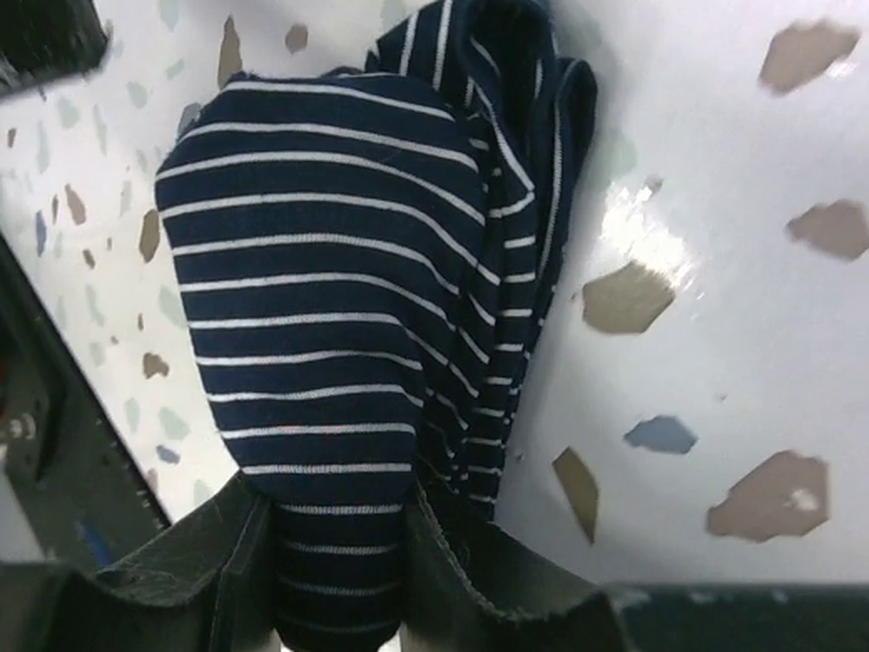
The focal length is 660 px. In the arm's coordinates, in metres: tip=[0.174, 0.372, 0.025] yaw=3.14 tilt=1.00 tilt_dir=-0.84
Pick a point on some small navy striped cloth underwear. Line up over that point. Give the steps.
Small navy striped cloth underwear: pixel (365, 223)
Spot straight below the gripper: (390, 440)
Error right in the image: about 0.029 m (as if seen from straight overhead; perspective puts the point's pixel left of the landing spot)
Error up in the image: about 0.051 m
Image right, in the arm's axes = (cos(yaw), sin(yaw)) = (cos(3.14), sin(3.14)) = (-1.000, 0.002)
Image up, in the arm's axes = (-sin(yaw), cos(yaw)) = (-0.002, -1.000)
Move = error right * image right + error up * image up = 0.029 * (-1.000, 0.002) + 0.051 * (-0.002, -1.000) = (-0.029, -0.051) m
Goal = tip + move = (0.174, 0.372) + (-0.029, -0.051) = (0.145, 0.321) m
Distance to move = sqrt((-0.029)^2 + (-0.051)^2) = 0.059 m
Already lined up (within 0.02 m)? 0.059 >= 0.02, so no
